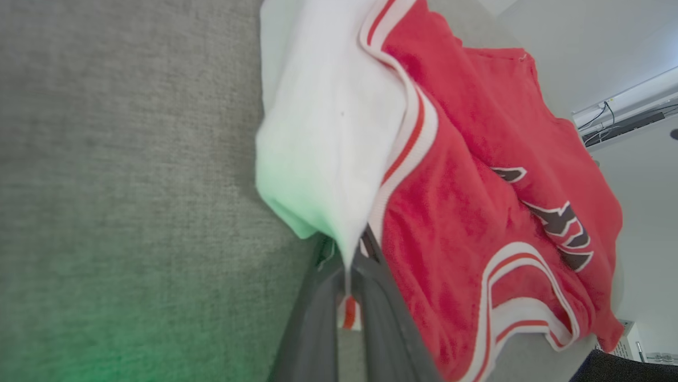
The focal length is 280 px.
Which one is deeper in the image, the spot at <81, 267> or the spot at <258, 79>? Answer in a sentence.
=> The spot at <258, 79> is farther.
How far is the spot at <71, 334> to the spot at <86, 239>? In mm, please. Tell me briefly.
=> approx 24 mm
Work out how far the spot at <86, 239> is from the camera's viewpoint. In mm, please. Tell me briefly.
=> Roughly 78 mm from the viewpoint.
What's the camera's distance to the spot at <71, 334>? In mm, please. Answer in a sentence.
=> Its depth is about 72 mm.
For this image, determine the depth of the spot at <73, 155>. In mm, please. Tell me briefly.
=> About 80 mm from the camera.
